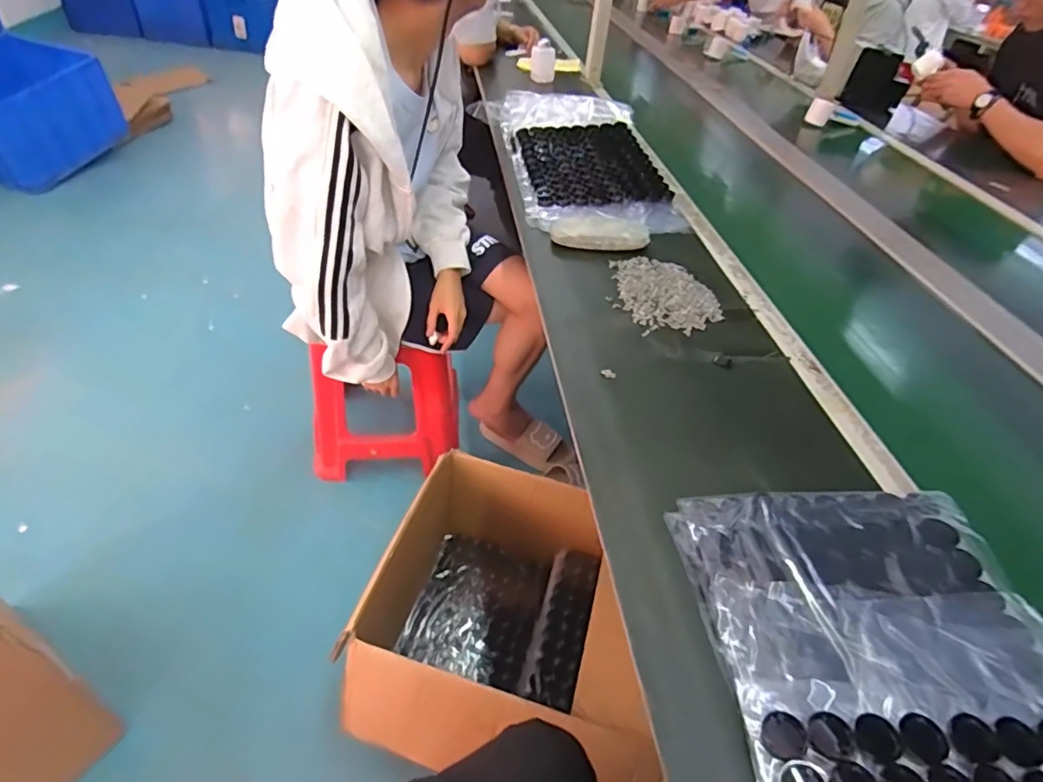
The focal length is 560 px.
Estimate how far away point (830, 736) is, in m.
0.389
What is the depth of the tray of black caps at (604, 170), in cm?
112.7
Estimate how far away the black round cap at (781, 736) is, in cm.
39.7
